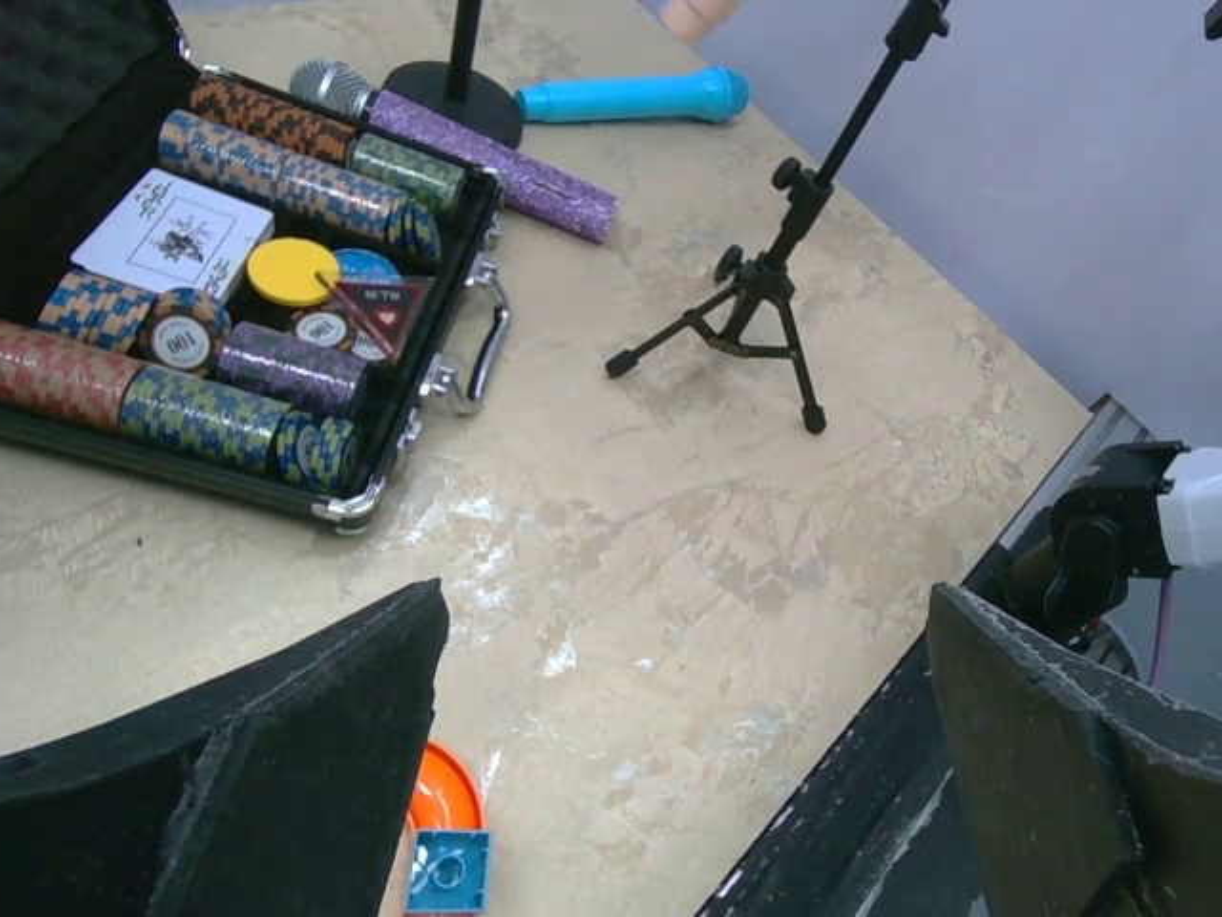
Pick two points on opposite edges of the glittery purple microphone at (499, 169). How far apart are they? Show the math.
Real span ~ 23.6 cm
Edges: (296, 71), (610, 223)
Apparent span = sqrt((610 - 296)**2 + (223 - 71)**2) = 349 px
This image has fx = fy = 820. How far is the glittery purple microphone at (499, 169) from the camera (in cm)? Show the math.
Distance from the camera = focal length * real span / apparent span = 820 * 23.6 / 349 = 55.4 cm
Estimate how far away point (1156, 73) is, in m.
0.648
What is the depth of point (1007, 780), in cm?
10.7
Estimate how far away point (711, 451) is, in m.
0.569
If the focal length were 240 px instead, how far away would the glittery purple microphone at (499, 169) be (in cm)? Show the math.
Distance from the camera = focal length * real span / apparent span = 240 * 23.6 / 349 = 16.2 cm
